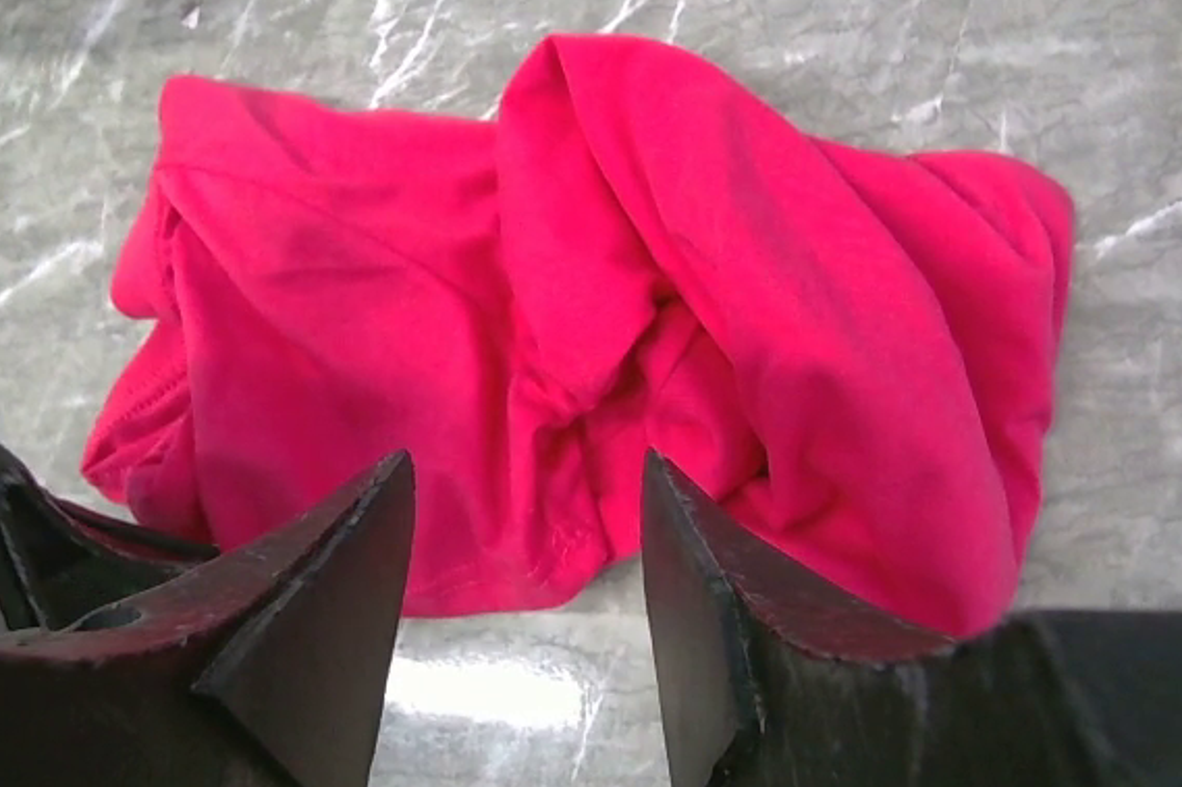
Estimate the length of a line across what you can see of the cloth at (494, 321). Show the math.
True size ≈ 32.8 cm
Endpoints: (114, 272), (1051, 395)
Size in the image = sqrt((1051 - 114)^2 + (395 - 272)^2) = 945 px
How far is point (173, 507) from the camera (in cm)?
28.5
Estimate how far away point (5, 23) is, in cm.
38.8
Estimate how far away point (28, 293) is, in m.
0.36
